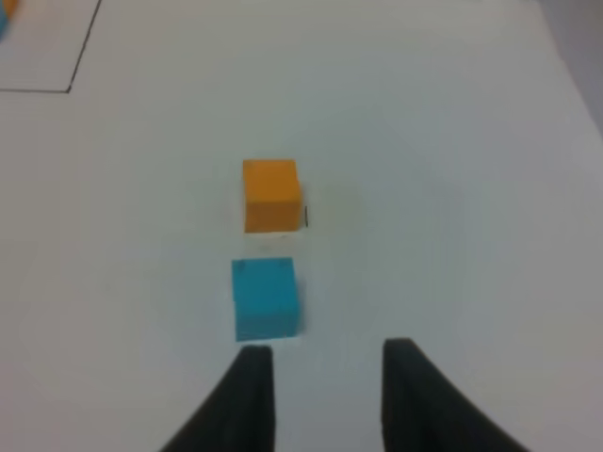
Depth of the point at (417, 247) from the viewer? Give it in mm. 443 millimetres.
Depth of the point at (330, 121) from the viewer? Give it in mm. 524 millimetres.
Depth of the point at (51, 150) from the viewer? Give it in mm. 471 millimetres.
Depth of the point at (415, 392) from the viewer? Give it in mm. 93 millimetres.
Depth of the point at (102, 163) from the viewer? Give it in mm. 467 millimetres.
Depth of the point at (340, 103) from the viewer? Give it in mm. 542 millimetres.
